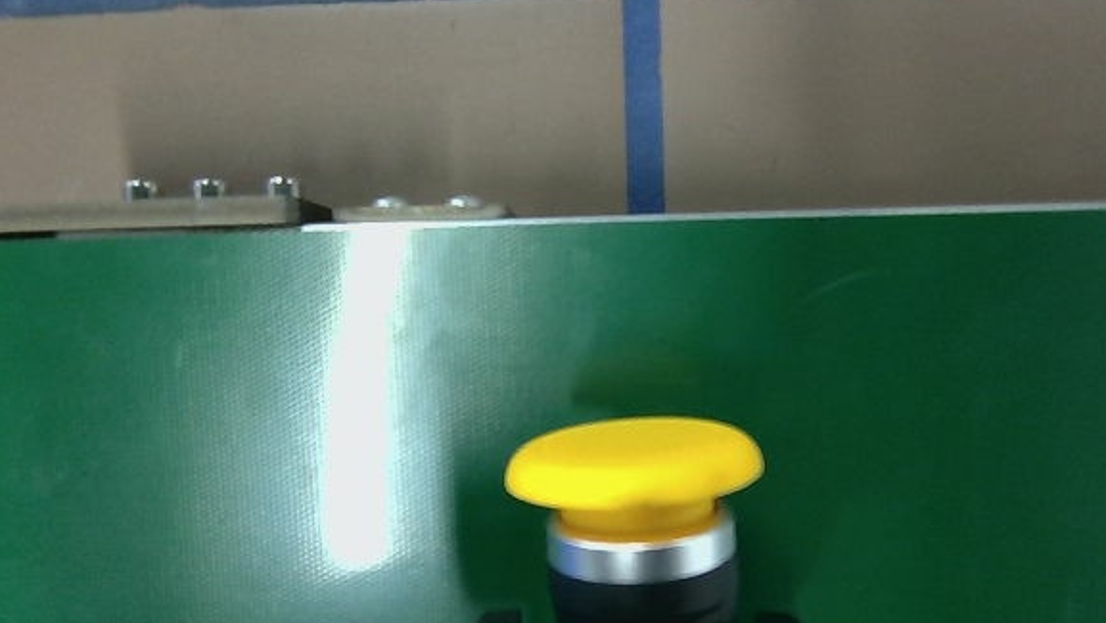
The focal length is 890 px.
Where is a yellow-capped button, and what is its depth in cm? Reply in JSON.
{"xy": [625, 480], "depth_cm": 14.0}
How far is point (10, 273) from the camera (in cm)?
17.2
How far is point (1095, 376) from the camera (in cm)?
17.1
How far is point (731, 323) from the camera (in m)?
0.171
